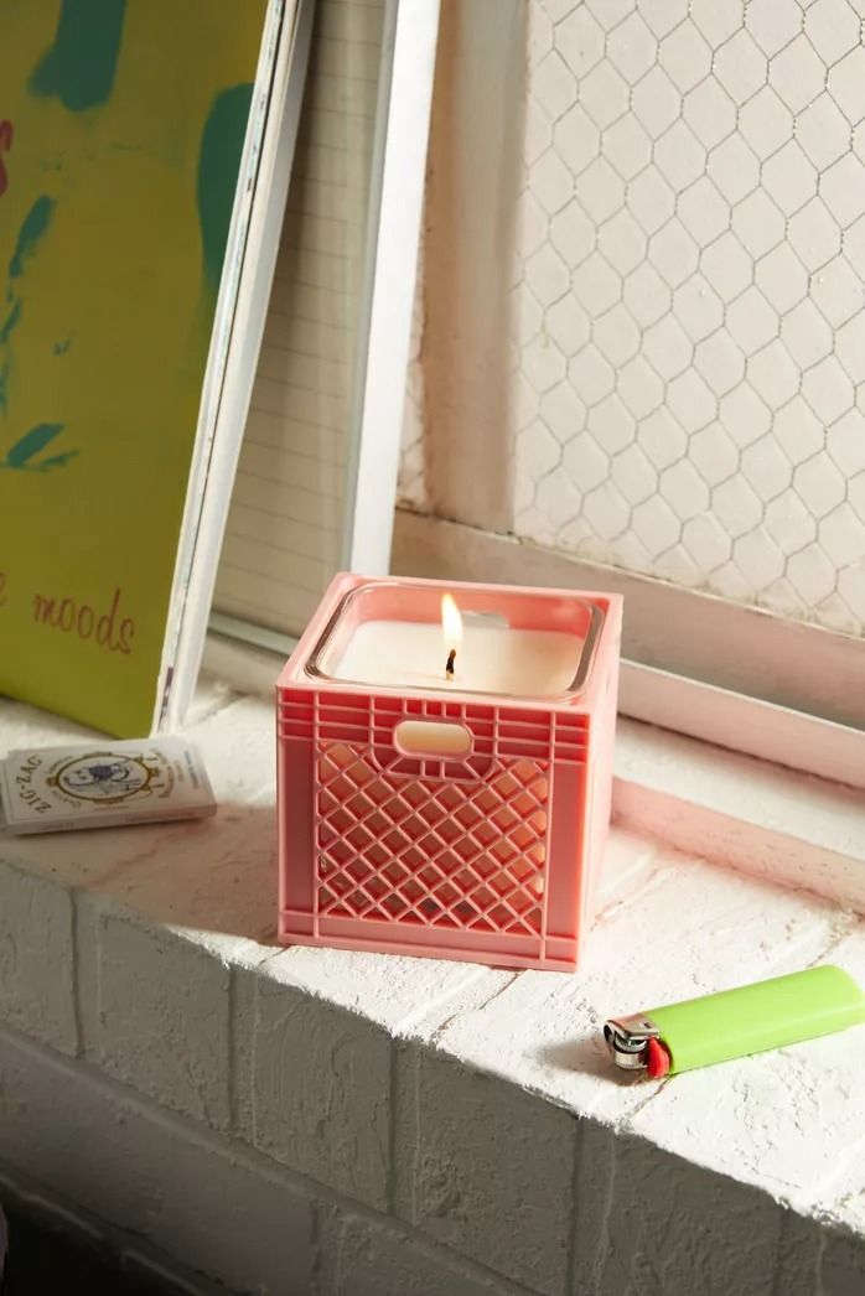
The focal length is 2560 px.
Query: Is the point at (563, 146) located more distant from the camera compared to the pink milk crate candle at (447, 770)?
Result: Yes.
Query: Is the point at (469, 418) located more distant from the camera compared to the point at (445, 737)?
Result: Yes.
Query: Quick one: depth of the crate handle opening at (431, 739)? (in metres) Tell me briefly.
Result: 0.775 meters.
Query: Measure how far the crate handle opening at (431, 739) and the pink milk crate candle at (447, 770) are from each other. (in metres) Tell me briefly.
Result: Around 0.012 meters.
